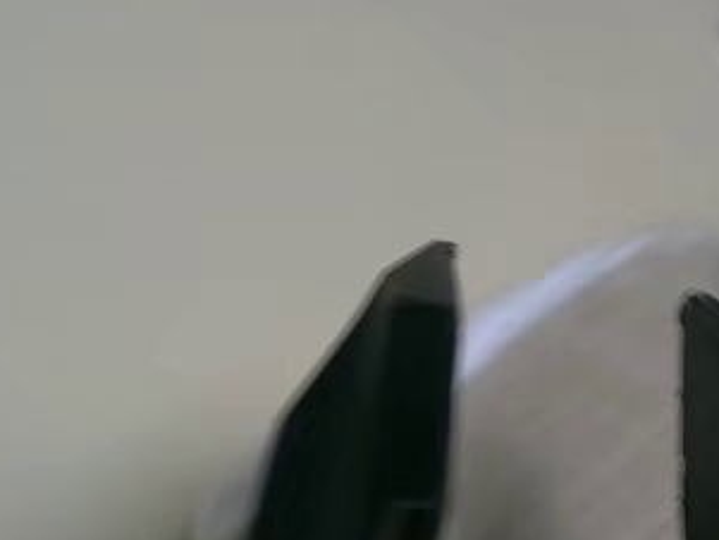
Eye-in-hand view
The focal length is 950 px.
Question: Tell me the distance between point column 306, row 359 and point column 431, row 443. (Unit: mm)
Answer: 116 millimeters

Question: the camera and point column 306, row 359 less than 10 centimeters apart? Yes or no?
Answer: no

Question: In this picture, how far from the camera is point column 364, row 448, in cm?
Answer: 8.7 centimeters

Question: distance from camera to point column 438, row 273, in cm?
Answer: 11.2 centimeters

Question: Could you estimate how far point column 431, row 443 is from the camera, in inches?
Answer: 3.5 inches

